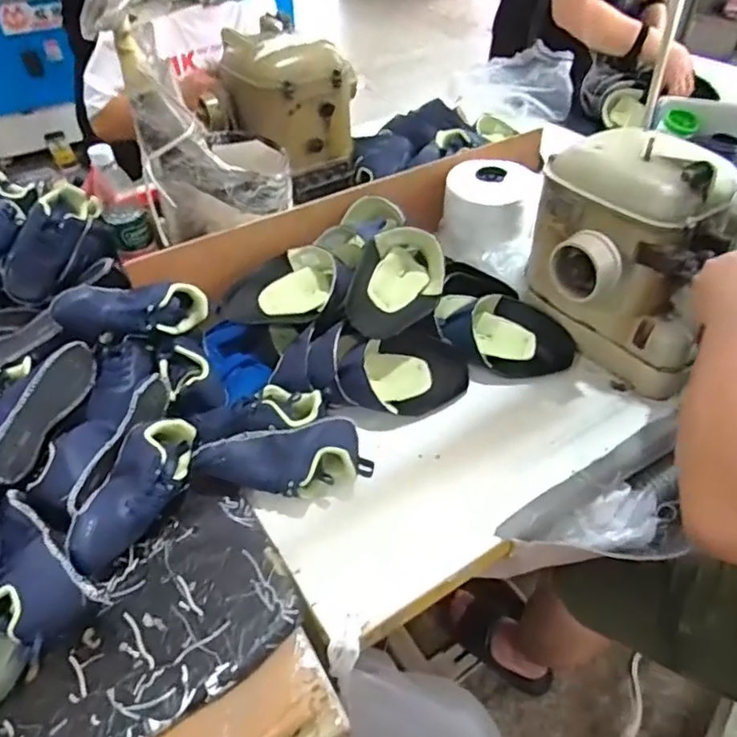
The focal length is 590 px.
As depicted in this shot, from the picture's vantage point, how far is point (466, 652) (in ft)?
4.372

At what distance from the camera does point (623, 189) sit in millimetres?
760

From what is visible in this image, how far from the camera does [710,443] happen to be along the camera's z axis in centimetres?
55.3

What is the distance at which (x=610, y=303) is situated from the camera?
835 mm

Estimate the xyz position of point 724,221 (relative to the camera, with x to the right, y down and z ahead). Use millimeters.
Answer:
(457, -188, 754)

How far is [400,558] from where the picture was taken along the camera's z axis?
2.173 feet

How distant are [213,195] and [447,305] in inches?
15.48

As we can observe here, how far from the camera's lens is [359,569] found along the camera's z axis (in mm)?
651

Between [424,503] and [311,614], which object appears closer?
[311,614]

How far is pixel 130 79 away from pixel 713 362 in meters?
0.748

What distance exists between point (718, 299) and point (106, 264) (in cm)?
82.7

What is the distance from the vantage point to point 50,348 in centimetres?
78.4

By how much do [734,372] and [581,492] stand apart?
248 millimetres

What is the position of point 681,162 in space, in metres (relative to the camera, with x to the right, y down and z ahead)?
(0.390, -0.257, 0.733)

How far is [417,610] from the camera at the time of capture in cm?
62.6

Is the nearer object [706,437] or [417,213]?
[706,437]

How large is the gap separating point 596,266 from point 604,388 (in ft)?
0.685

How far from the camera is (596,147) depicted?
0.796 m

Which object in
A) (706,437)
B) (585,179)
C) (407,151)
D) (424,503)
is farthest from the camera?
(407,151)

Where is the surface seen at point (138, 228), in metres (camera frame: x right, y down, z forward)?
(-0.392, -0.239, 1.002)

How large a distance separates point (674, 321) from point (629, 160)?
0.220m

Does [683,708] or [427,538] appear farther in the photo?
[683,708]

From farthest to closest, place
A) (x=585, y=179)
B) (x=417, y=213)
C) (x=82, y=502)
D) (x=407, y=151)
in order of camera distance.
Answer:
1. (x=407, y=151)
2. (x=417, y=213)
3. (x=585, y=179)
4. (x=82, y=502)
